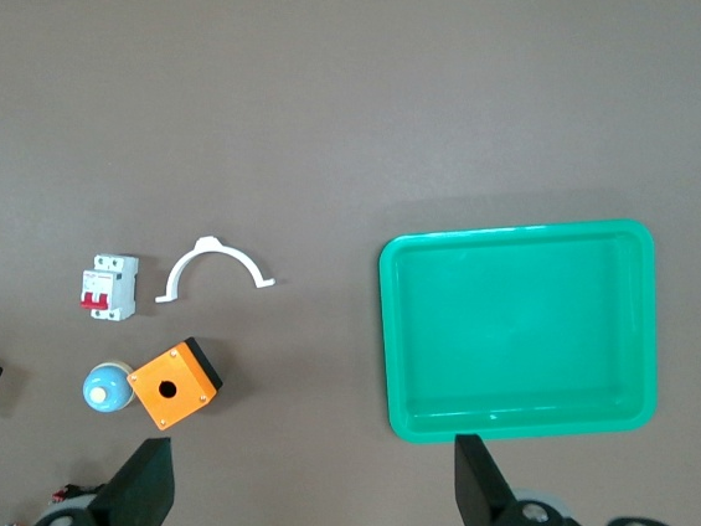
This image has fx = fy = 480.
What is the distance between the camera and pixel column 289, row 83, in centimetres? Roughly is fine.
60 cm
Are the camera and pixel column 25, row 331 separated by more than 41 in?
no
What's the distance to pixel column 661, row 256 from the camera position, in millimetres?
607 mm
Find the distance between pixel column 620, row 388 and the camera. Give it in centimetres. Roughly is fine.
62 cm
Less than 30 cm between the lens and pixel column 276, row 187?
no
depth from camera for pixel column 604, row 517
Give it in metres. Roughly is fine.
0.63 m
